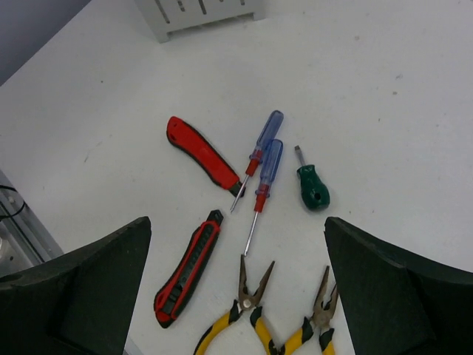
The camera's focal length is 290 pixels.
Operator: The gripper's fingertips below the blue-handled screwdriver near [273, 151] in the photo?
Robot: yes
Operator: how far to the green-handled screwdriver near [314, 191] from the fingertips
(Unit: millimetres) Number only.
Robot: 228
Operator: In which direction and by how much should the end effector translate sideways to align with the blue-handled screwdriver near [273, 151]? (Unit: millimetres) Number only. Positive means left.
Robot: -50
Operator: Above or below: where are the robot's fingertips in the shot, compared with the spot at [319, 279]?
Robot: above
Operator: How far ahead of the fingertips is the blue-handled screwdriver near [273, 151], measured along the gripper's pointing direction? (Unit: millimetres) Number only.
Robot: 210
